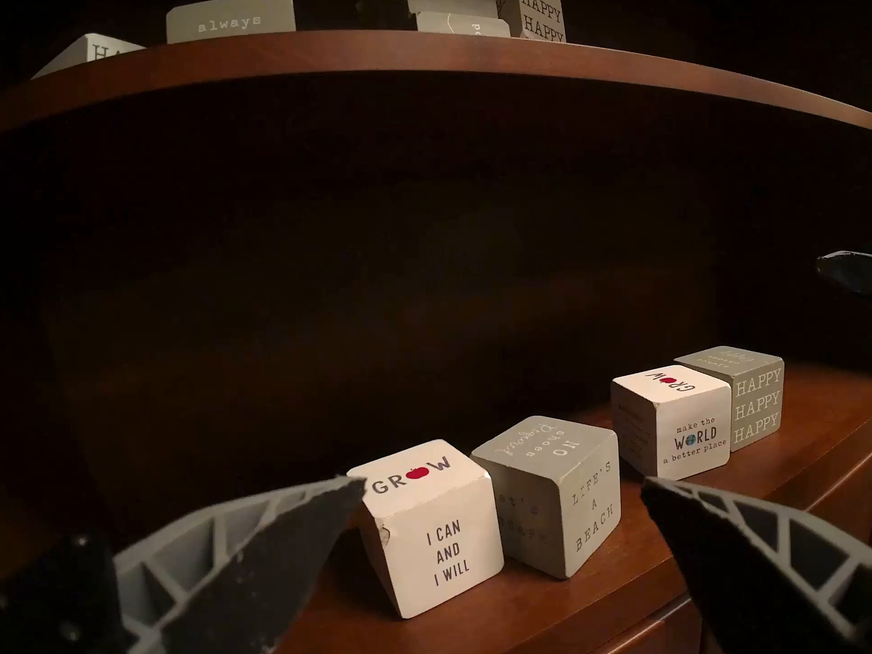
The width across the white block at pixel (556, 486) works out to 8.9cm.
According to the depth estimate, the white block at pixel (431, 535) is 25.7cm from the camera.
